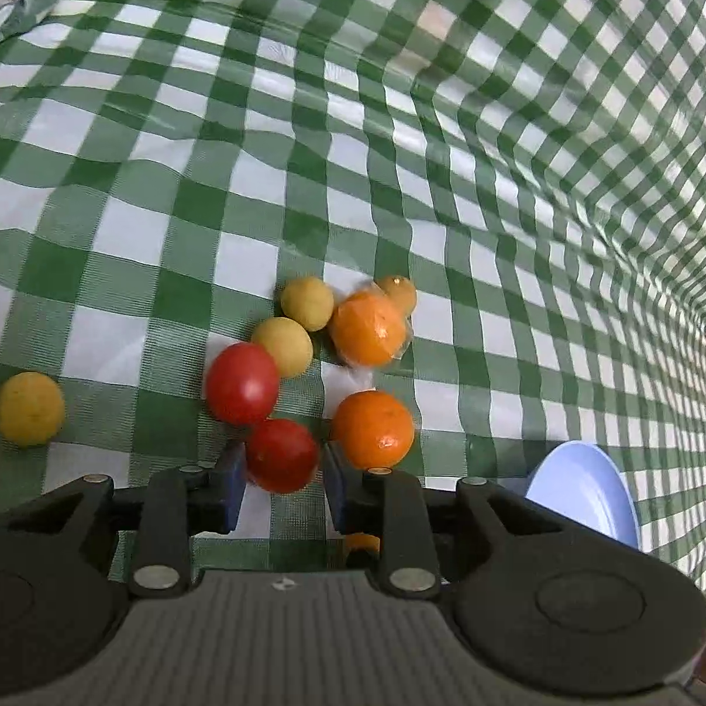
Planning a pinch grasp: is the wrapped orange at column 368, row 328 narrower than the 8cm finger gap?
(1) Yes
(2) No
(1)

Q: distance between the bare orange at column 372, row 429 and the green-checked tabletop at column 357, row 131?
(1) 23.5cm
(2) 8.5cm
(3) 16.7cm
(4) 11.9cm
(1)

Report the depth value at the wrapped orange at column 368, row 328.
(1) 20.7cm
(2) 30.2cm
(1)

